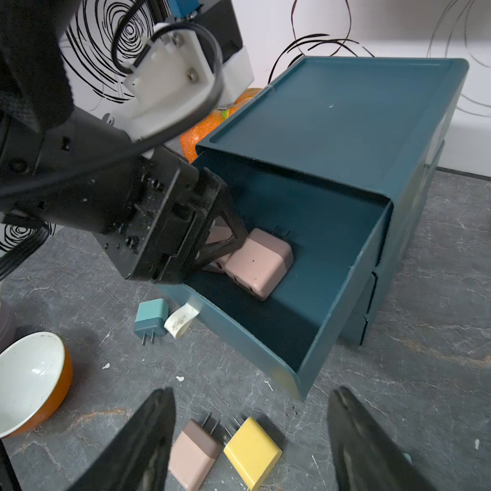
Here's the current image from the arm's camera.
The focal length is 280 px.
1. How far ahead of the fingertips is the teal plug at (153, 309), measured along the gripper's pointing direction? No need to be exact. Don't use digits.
Ten inches
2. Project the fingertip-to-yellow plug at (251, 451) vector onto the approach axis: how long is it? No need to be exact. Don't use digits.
Four inches
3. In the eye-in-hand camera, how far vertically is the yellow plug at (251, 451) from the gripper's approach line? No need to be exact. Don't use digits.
Eight inches down
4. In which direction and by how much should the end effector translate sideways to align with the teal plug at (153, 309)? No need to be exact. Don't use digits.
Six inches to the left
